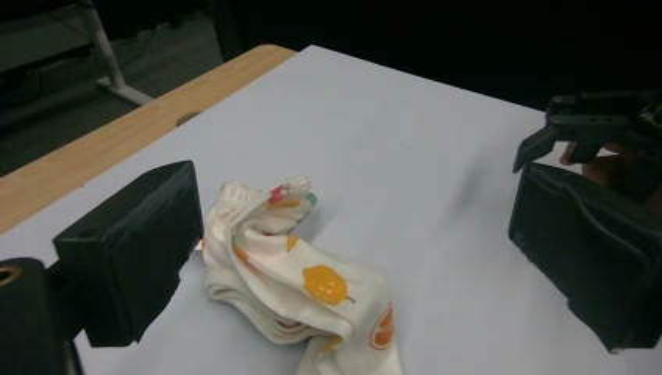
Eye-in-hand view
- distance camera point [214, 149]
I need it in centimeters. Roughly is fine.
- 36 cm
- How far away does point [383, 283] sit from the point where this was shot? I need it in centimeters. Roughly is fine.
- 21 cm
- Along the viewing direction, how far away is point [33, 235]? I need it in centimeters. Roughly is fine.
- 27 cm
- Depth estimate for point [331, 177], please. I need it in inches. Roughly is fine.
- 14 in
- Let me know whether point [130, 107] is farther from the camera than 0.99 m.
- yes
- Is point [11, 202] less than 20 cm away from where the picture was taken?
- no
